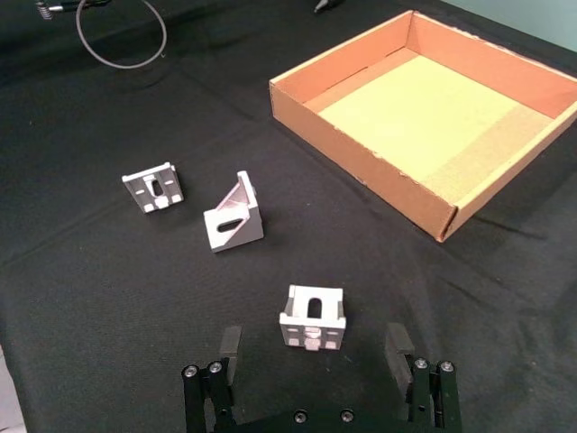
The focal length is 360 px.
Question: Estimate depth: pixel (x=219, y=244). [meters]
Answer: That's 0.258 meters.

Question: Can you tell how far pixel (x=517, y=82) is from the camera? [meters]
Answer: Approximately 0.345 meters.

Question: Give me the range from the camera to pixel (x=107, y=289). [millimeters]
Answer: Its depth is about 250 millimeters.

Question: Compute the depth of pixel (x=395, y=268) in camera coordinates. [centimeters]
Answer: The depth is 25.0 centimeters.

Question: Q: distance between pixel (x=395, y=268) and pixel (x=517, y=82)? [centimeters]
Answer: approx 24.4 centimeters

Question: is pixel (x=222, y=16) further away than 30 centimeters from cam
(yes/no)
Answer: yes

